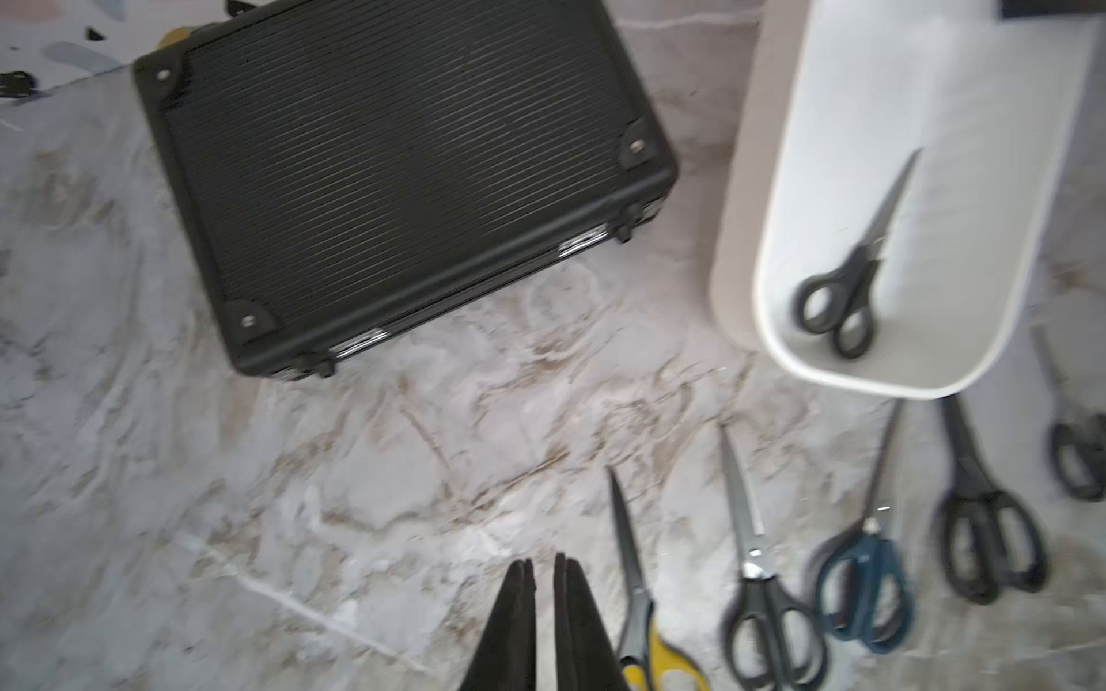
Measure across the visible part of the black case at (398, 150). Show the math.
Actual size ≈ 27.5 cm
Edges: (187, 232), (629, 62)
Apparent size = √((629 − 187)² + (232 − 62)²) = 474 px
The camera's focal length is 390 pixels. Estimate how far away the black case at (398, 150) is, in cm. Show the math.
Distance = focal length × actual size / apparent size = 390 × 27.5 / 474 = 22.6 cm
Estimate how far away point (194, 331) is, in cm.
28.2
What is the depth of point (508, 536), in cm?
26.8
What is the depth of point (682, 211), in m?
0.291
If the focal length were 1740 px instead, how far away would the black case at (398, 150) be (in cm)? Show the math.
Distance = focal length × actual size / apparent size = 1740 × 27.5 / 474 = 100.9 cm
